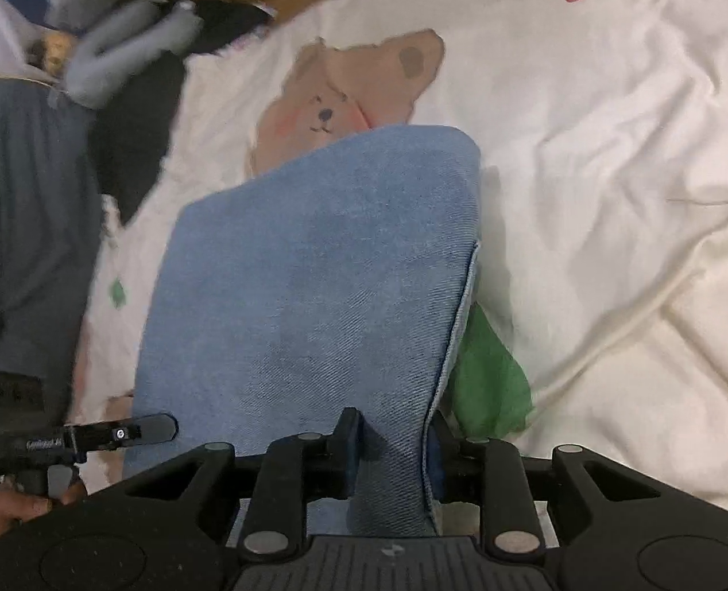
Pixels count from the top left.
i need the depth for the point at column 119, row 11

approximately 24.1 inches

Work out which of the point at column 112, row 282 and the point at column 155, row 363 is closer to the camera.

the point at column 155, row 363

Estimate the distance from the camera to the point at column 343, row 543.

approximately 2.2 inches

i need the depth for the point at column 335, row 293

approximately 6.7 inches

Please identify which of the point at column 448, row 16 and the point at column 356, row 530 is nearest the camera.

the point at column 356, row 530

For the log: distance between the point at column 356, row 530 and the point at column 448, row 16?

approximately 13.1 inches

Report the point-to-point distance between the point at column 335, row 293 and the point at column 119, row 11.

approximately 34.4 inches

